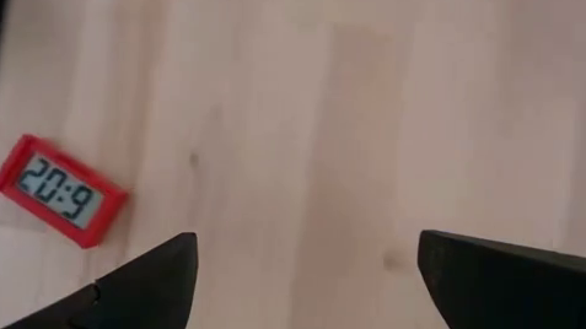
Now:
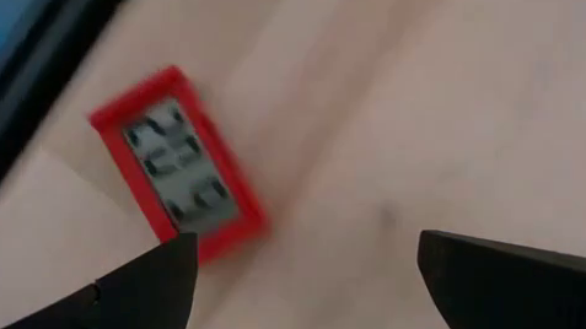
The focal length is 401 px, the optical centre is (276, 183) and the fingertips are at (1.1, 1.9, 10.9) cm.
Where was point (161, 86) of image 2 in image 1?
[24, 149]
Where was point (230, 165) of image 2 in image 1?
[86, 173]
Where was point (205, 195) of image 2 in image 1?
[79, 197]
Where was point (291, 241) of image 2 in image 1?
[148, 200]
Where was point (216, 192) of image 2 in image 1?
[84, 192]
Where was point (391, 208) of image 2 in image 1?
[193, 152]
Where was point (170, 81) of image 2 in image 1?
[27, 144]
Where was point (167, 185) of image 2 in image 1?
[55, 202]
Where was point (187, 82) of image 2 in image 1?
[39, 140]
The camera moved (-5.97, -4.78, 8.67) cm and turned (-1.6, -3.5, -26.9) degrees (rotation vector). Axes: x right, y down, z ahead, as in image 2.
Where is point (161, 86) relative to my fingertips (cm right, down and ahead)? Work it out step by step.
Same point in image 1: (24, 149)
Lens distortion: small
Corrected for the turn = (24, 149) rotated by (1.6, 3.5, 26.9) degrees = (98, 37)
Parallax in x = 98 - 161 = -63 px
Pixels from centre = 98 - 276 = -178 px
Depth = (focal length * move right - pixels from centre * move ahead) / parallax = (401 * (-5.97) - (-178) * 8.67) / (-63) = (-2393.97 - (-1543.26)) / (-63) = -850.71 / (-63) = 13.5 cm
Right of the camera = (x - centre x) * depth / focal length = (161 - 276) * 13.5 / 401 = -3.9 cm
Down from the camera = (y - centre y) * depth / focal length = (86 - 183) * 13.5 / 401 = -3.3 cm
Offset = (right, down, depth) - fingertips = (-3.9, -3.3, 13.5) - (1.1, 1.9, 10.9) = (-5.0, -5.2, 2.6) cm
Is that point where the fingertips would close? no
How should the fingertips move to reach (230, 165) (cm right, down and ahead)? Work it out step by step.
Same point in image 1: (86, 173)
Lens distortion: small
Corrected for the turn = (86, 173) rotated by (1.6, 3.5, 26.9) degrees = (141, 85)
Parallax in x = 141 - 230 = -89 px
Pixels from centre = 141 - 276 = -135 px
Depth = (focal length * move right - pixels from centre * move ahead) / parallax = (401 * (-5.97) - (-135) * 8.67) / (-89) = (-2393.97 - (-1170.45)) / (-89) = -1223.52 / (-89) = 13.7 cm
Right of the camera = (x - centre x) * depth / focal length = (230 - 276) * 13.7 / 401 = -1.6 cm
Down from the camera = (y - centre y) * depth / focal length = (165 - 183) * 13.7 / 401 = -0.6 cm
Offset = (right, down, depth) - fingertips = (-1.6, -0.6, 13.7) - (1.1, 1.9, 10.9) = (-2.7, -2.5, 2.8) cm
Is that point where the fingertips would close? no
